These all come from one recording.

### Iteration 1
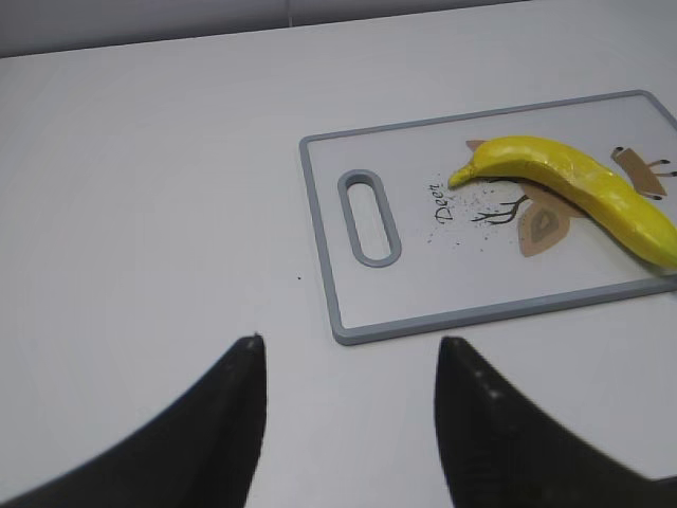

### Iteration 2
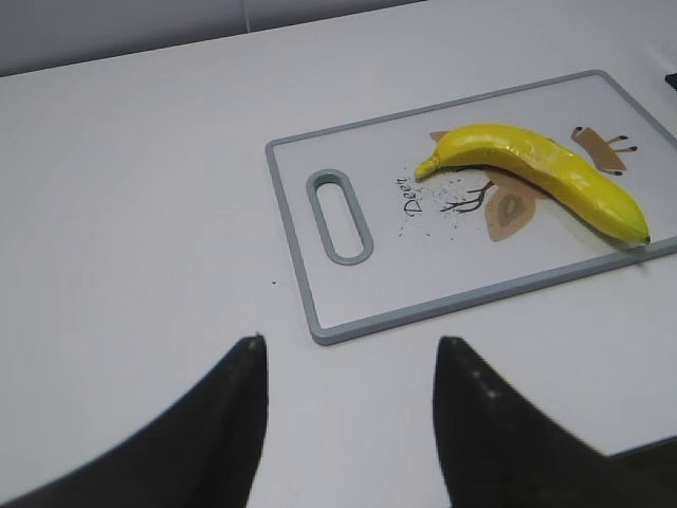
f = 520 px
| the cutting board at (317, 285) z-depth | 15.8 inches |
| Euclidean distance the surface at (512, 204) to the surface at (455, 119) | 4.7 inches |
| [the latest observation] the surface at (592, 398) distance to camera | 13.5 inches |
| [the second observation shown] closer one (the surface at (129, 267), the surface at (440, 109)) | The surface at (129, 267) |
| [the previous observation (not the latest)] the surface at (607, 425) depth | 13.2 inches |
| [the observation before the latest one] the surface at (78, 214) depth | 18.0 inches |
